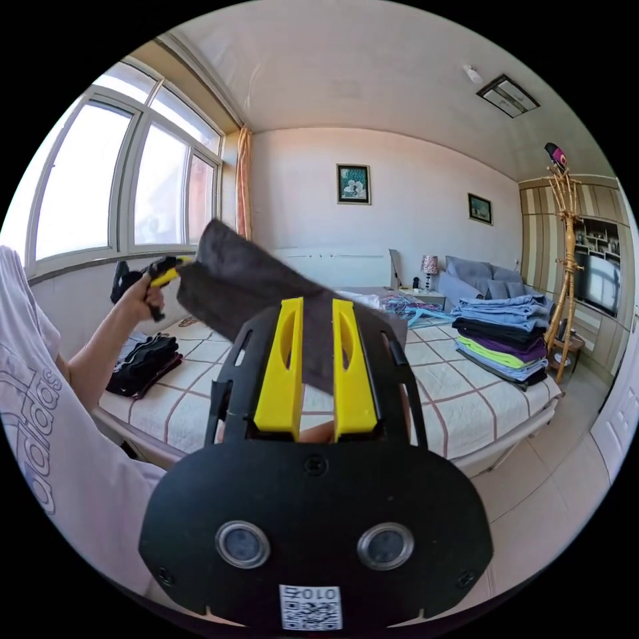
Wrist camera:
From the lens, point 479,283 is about 7 feet away.
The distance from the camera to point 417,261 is 8 feet.
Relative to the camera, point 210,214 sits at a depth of 7 feet.
